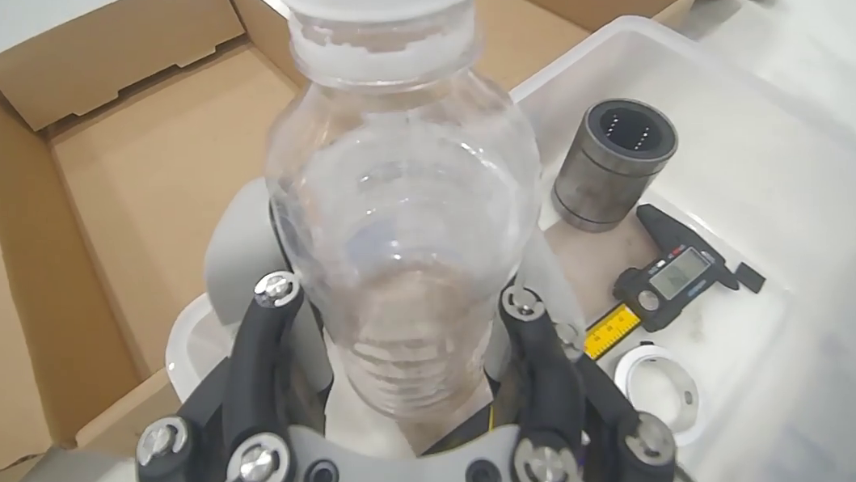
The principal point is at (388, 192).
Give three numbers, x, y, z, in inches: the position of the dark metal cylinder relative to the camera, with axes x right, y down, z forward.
(4.5, -0.9, 8.1)
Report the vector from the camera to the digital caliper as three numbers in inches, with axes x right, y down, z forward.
(6.2, 1.8, 8.6)
